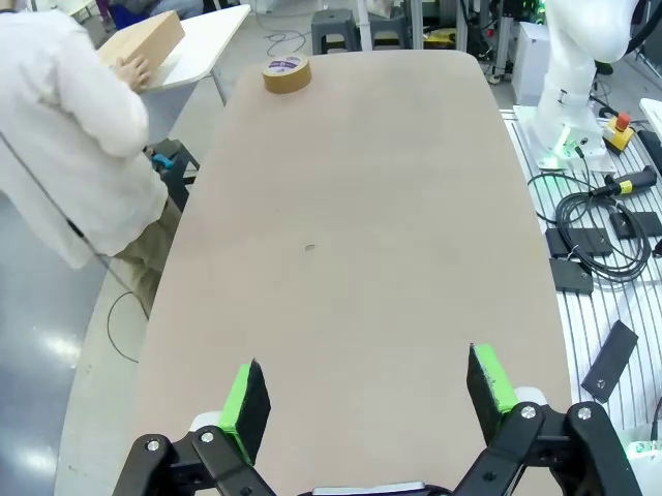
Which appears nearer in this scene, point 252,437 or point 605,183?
point 252,437

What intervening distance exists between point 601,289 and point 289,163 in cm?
64.3

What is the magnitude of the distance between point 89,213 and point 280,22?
3.362 m

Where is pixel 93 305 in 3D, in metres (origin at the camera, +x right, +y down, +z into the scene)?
(-1.189, 0.271, 1.635)

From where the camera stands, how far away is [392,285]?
19.76 inches

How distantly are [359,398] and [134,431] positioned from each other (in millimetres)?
315

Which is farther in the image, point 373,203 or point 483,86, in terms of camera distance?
point 483,86

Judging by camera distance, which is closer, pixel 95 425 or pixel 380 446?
pixel 380 446

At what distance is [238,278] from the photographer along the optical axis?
1.788ft

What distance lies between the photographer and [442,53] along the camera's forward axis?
807 millimetres

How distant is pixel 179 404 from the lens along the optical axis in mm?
449

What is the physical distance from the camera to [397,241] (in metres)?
0.538

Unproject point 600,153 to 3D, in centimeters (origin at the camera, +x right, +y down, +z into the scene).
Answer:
(67.6, -24.5, 73.4)

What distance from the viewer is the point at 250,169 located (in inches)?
26.22

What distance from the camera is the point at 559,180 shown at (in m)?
0.734

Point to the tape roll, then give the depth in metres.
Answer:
(287, 74), 0.750 metres

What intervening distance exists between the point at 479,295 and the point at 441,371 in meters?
0.119

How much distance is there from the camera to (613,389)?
1.546 ft
